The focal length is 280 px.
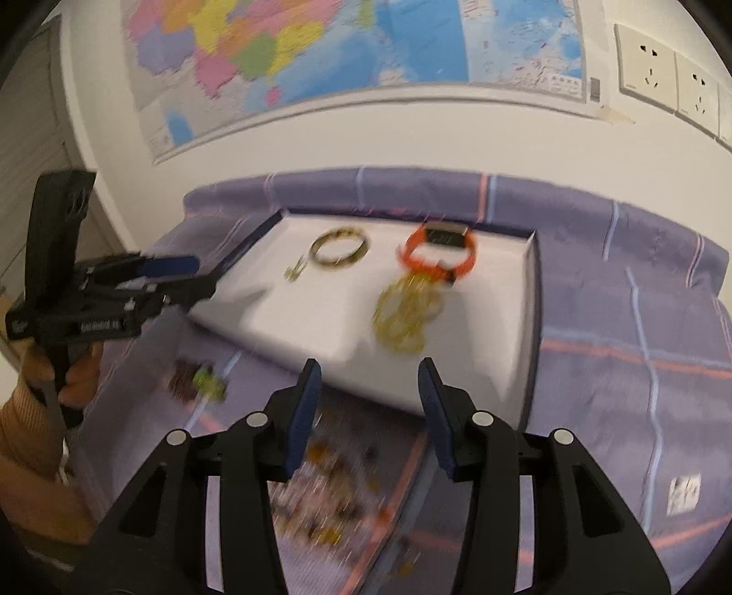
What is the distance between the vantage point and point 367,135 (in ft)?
1.087

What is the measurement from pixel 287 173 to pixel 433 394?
426mm

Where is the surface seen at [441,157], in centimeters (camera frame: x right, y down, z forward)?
(9.0, -17.0, 31.2)

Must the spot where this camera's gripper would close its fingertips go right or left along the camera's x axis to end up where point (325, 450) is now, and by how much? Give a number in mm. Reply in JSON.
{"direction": "left", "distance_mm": 28}

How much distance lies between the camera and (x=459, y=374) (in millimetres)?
175

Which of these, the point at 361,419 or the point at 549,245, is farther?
the point at 549,245

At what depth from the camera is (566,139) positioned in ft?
0.729

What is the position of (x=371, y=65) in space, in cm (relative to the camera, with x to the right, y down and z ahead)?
(0.3, -27.6, 25.5)

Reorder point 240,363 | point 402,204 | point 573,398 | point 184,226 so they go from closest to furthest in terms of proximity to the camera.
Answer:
point 573,398 → point 240,363 → point 402,204 → point 184,226

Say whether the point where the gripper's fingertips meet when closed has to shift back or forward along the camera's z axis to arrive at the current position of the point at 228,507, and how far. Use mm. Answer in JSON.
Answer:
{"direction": "back", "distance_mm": 88}

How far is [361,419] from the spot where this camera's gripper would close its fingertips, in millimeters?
56

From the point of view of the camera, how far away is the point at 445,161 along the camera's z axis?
12.33 inches

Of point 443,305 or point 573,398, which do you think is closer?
point 573,398

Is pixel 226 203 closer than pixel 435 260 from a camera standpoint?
No

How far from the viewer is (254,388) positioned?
0.193m

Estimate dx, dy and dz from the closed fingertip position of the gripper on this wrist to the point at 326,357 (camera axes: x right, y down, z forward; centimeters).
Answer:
(-3.2, 1.0, 7.5)

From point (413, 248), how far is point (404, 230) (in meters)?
0.026

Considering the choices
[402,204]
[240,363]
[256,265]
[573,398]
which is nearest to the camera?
[573,398]

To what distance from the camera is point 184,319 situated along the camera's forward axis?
0.871 ft

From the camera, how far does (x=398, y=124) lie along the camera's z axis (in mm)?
304

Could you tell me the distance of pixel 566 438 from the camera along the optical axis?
60mm

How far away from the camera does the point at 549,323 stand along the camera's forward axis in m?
0.187

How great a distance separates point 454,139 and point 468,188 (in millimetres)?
64

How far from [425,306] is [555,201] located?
211 millimetres

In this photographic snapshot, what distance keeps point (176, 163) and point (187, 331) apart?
21.32 inches

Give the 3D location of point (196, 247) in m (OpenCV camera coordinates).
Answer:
(-0.273, -0.075, 0.379)

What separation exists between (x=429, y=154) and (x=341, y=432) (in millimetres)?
320
